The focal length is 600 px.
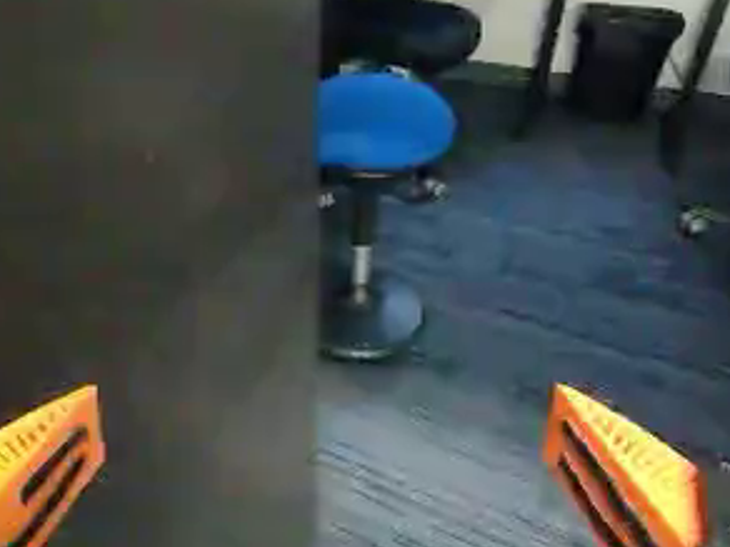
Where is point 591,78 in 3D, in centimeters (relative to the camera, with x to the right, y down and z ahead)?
(92.1, -80.5, 253.3)

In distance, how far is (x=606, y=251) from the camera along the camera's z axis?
1.796 meters

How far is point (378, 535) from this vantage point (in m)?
1.046

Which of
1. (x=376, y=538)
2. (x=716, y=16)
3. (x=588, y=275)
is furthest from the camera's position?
(x=716, y=16)

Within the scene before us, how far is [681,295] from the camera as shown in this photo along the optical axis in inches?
64.53

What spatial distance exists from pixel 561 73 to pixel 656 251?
1.288 metres

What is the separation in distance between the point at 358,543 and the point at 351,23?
1.407 meters

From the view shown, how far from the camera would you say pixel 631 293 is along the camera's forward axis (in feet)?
5.376

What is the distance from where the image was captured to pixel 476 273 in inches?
66.04

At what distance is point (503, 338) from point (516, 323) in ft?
0.213

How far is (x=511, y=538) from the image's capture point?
41.93 inches

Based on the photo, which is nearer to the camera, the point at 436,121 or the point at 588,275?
the point at 436,121

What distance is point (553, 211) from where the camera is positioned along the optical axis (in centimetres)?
197.0

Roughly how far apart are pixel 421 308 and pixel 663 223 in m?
0.966

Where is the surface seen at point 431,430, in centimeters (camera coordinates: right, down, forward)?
(13.1, 32.0, 123.6)

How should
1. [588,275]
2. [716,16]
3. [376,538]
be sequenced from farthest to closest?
[716,16], [588,275], [376,538]

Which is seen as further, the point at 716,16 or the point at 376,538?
the point at 716,16

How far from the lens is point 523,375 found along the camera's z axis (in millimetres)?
1380

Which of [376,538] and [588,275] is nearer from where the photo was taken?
[376,538]

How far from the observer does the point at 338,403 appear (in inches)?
50.14

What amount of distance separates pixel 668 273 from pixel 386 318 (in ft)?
2.828

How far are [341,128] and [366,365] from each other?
1.824ft

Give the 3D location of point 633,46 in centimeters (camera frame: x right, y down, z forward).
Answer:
(103.7, -88.8, 240.6)
